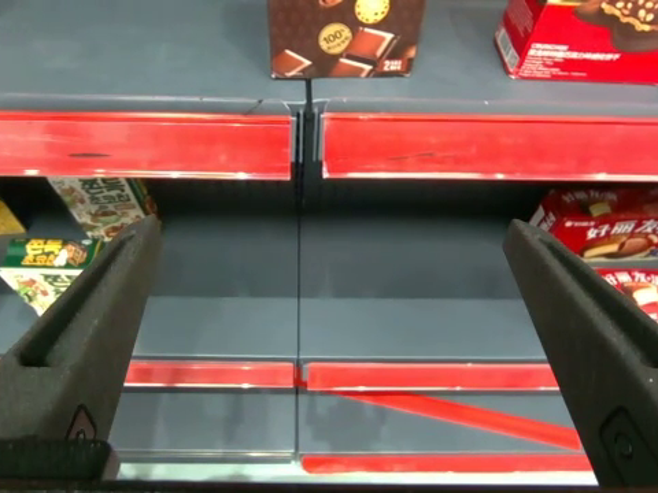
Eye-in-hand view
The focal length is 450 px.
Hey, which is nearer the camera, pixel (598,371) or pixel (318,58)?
pixel (598,371)
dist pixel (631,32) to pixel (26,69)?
approximately 377 millimeters
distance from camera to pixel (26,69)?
approximately 278 millimeters
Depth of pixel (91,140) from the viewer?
approximately 269 millimeters
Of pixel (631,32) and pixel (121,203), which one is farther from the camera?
pixel (121,203)
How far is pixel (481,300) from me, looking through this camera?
approximately 699 millimeters
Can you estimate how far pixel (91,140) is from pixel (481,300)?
approximately 592 millimeters
